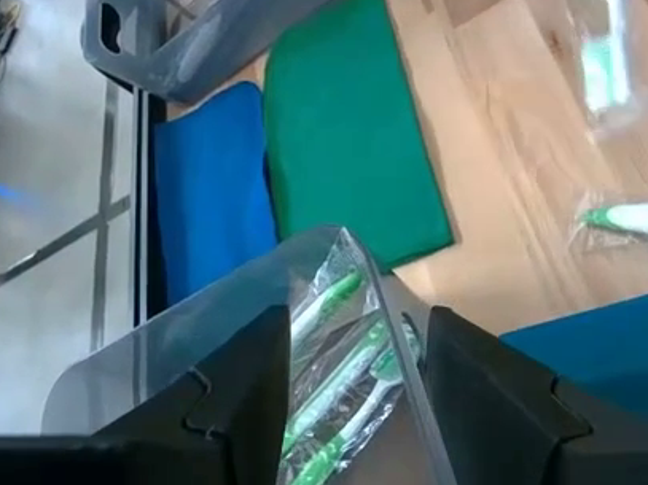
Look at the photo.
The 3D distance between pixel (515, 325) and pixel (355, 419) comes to 0.085m.
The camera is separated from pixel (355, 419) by 0.241m.
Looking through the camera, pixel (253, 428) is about 0.069m away.
